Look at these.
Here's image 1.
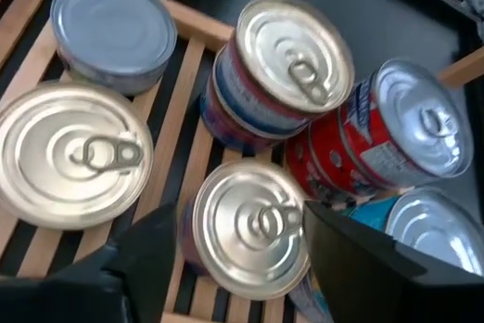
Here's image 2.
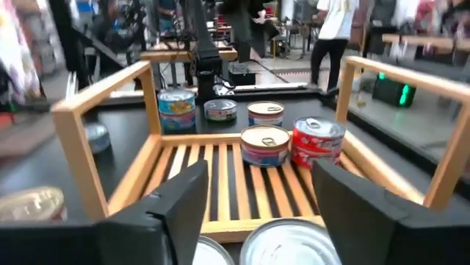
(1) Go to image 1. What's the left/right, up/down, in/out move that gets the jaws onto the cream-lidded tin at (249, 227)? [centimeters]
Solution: 1.7 right, 4.9 down, 7.2 forward
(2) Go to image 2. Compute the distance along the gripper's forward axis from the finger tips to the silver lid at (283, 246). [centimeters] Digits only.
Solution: 5.4
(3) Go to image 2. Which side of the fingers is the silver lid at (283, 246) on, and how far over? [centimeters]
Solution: 3.0 right
